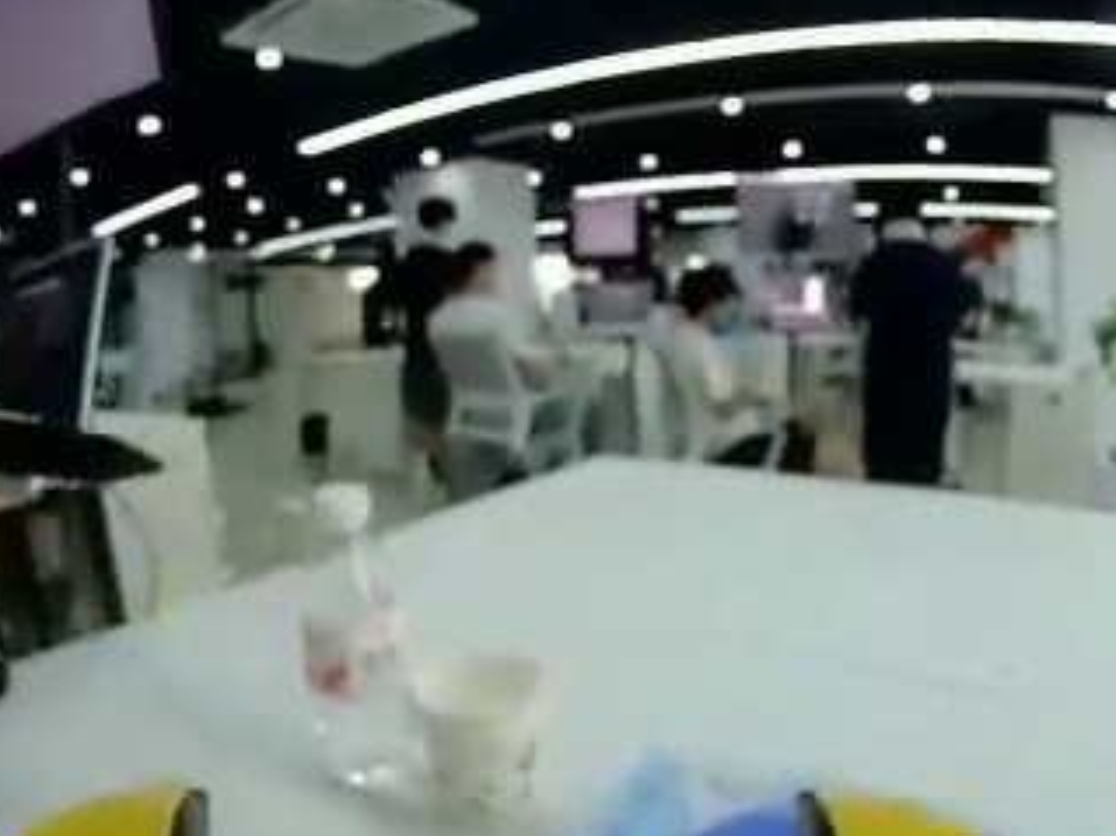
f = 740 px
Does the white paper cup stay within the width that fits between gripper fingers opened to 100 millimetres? yep
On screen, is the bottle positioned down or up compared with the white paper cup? up
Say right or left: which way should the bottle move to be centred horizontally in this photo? right
